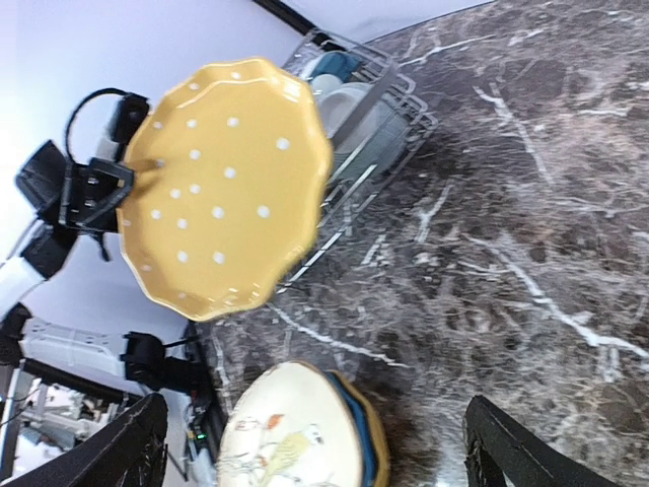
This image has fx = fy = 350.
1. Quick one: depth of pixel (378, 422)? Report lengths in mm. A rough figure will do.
about 253mm
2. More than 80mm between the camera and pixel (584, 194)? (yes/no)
yes
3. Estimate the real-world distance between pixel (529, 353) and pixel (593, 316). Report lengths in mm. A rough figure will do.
about 50mm
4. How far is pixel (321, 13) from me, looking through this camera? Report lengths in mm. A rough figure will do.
about 643mm
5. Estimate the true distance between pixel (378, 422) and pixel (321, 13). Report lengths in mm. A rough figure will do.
about 754mm
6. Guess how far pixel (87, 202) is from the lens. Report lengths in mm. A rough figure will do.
about 272mm
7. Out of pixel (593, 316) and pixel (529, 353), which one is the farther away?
pixel (529, 353)
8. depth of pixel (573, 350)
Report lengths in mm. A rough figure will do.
about 168mm
